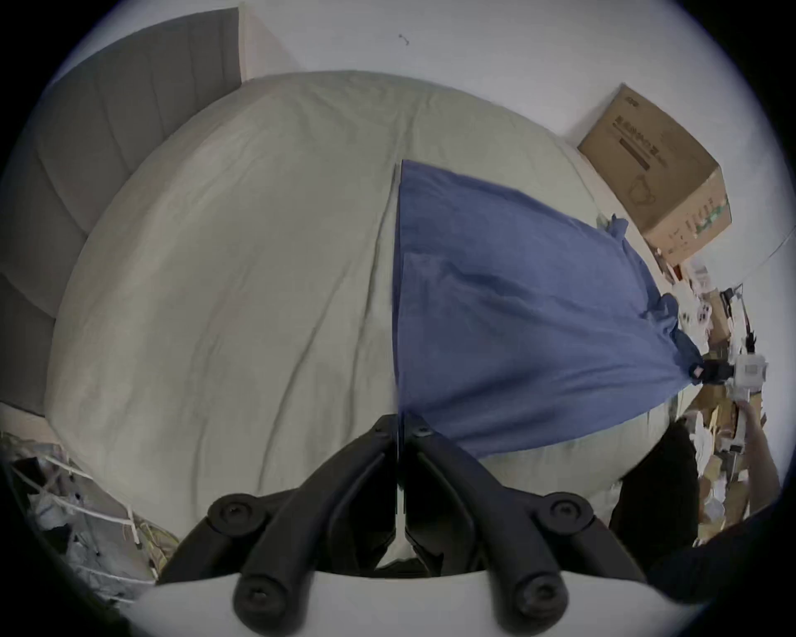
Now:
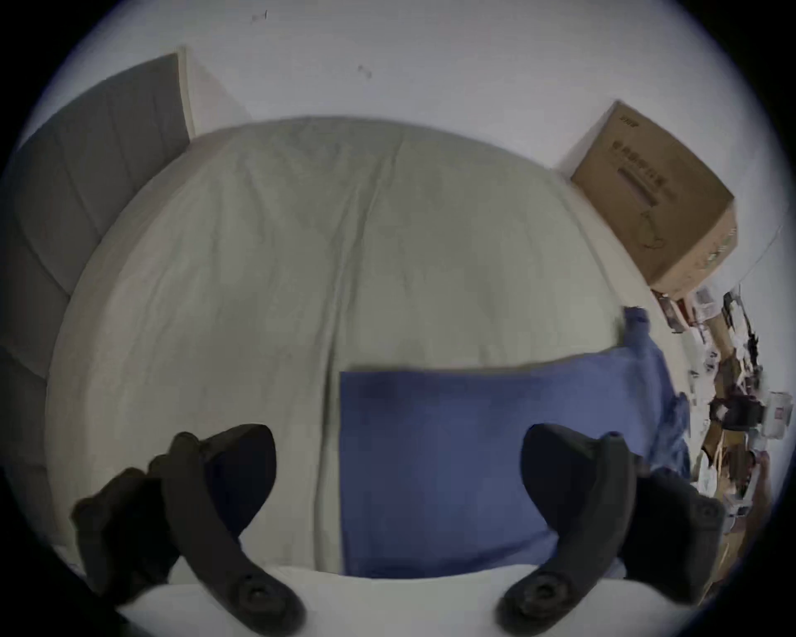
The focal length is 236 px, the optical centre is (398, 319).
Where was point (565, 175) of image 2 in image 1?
[572, 144]
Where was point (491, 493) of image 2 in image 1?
[506, 253]
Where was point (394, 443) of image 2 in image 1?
[435, 202]
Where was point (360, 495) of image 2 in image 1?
[411, 221]
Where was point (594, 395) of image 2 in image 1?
[581, 246]
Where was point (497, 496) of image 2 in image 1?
[511, 257]
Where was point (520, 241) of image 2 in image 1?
[520, 156]
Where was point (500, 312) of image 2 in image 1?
[502, 176]
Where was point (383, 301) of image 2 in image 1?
[425, 152]
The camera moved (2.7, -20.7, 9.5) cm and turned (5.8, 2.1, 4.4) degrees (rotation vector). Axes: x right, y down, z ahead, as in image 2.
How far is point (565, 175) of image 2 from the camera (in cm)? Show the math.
Match in image 1: (572, 144)
Lens distortion: too large to triangulate
Depth ≈ 73.8 cm
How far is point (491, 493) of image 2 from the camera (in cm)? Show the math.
Match in image 1: (506, 253)
Lens distortion: too large to triangulate
Depth ≈ 15.6 cm
